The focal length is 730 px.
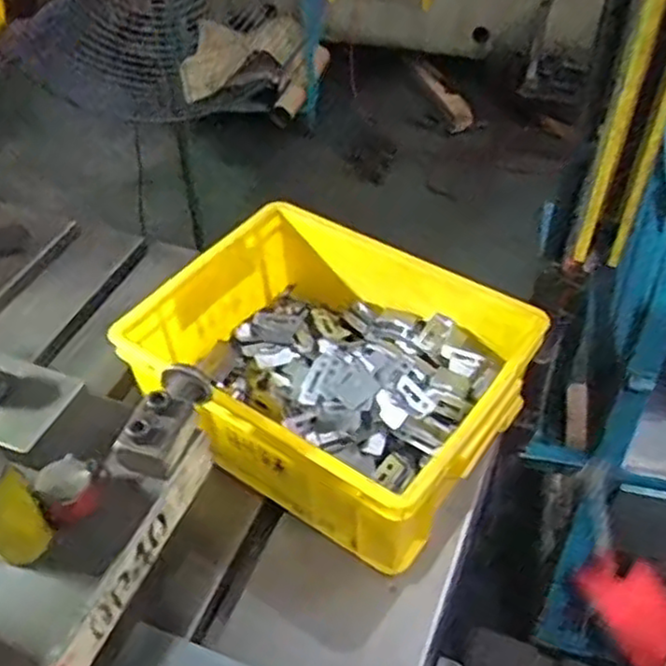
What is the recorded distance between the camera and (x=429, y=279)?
752mm

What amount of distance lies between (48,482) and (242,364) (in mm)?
272

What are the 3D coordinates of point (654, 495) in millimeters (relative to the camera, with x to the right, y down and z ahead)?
(461, 234, 1034)

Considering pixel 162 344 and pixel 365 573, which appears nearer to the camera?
pixel 365 573

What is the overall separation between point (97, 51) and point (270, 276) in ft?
4.242

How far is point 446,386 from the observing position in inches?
25.81

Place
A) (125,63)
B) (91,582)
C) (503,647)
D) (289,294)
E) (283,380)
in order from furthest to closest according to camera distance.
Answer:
(125,63)
(503,647)
(289,294)
(283,380)
(91,582)

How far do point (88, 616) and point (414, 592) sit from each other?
0.276 m

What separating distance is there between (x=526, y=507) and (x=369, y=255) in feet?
3.122

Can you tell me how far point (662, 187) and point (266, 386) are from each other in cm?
47.2

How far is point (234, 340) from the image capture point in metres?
0.791

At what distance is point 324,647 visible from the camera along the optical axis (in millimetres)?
598

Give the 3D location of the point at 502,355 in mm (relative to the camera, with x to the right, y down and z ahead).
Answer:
(170, 23, 734)

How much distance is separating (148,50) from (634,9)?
1.358 m

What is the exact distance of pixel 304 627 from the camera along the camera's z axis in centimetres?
61.2

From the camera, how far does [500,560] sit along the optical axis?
5.006 ft

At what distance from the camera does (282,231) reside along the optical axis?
0.841 metres

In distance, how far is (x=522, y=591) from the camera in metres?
1.512

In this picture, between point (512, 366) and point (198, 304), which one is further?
point (198, 304)

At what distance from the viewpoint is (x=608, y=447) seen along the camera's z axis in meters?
0.993

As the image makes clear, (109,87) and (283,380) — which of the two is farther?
(109,87)

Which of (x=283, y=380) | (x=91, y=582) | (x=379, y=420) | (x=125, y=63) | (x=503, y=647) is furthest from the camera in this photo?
(x=125, y=63)

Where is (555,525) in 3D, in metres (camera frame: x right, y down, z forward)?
(0.474, 0.411, 1.533)
